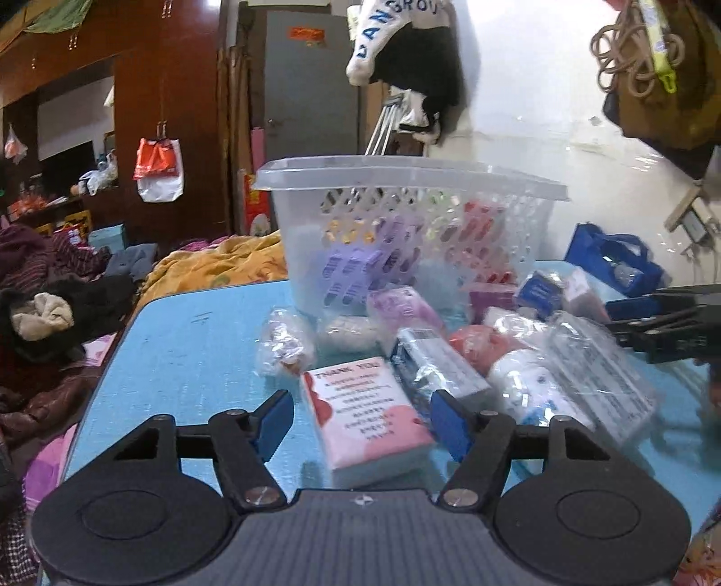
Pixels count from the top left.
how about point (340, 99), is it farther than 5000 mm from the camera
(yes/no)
no

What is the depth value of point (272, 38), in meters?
1.852 m or so.

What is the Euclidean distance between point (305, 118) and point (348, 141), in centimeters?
Close to 41.2 cm.

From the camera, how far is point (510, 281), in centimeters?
Close to 30.7 cm.

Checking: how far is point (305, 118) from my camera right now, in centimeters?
Around 229.1 cm.

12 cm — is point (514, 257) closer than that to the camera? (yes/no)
no

